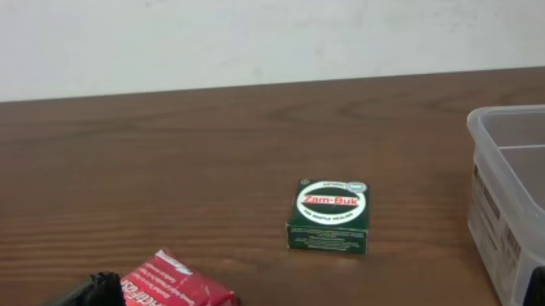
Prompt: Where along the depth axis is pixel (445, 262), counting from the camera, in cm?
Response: 30.6 centimetres.

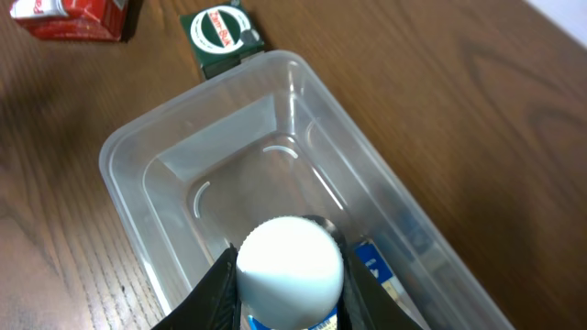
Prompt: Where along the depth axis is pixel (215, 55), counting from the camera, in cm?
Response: 26.6 centimetres.

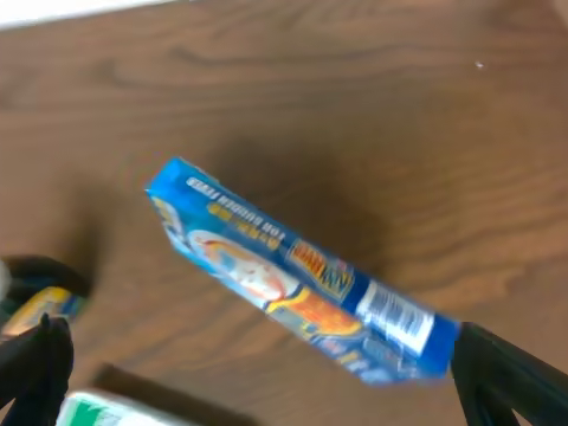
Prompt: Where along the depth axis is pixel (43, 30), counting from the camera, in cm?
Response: 35.8 centimetres.

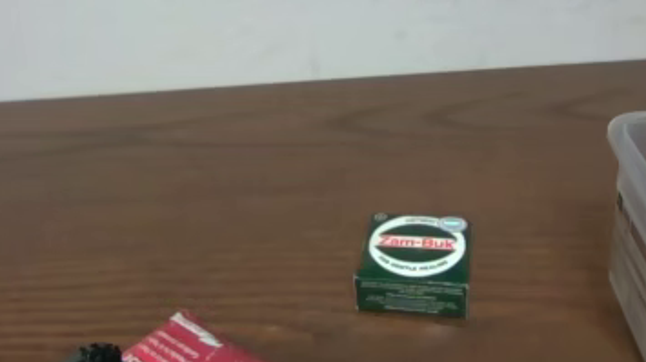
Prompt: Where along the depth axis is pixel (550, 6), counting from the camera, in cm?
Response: 55.7 centimetres.

